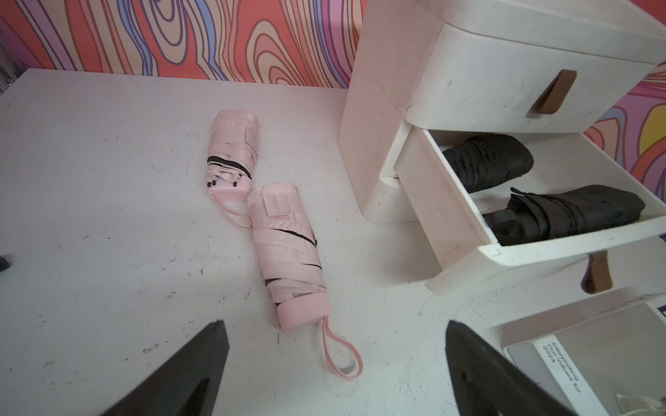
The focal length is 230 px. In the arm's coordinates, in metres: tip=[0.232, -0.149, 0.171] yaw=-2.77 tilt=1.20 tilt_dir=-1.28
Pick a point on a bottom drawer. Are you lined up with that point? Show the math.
Bottom drawer: pixel (479, 265)
Where the gripper would land if it went straight down: (302, 384)
Gap right in the picture ~ 0.111 m
Gap up in the picture ~ 0.053 m
Picture right, in the arm's axes = (cos(yaw), sin(yaw)) = (cos(-2.77), sin(-2.77)) = (-0.932, -0.363)
Picture up, in the arm's axes = (-sin(yaw), cos(yaw)) = (0.363, -0.932)
Move = gap right * picture right + gap up * picture up = 0.111 * (-0.932, -0.363) + 0.053 * (0.363, -0.932) = (-0.084, -0.090) m
New position = tip + move = (0.232, -0.149) + (-0.084, -0.090) = (0.148, -0.239) m
Length of the move = sqrt((-0.084)**2 + (-0.090)**2) = 0.123 m
Lined up (within 0.02 m)? 0.123 >= 0.02, so no
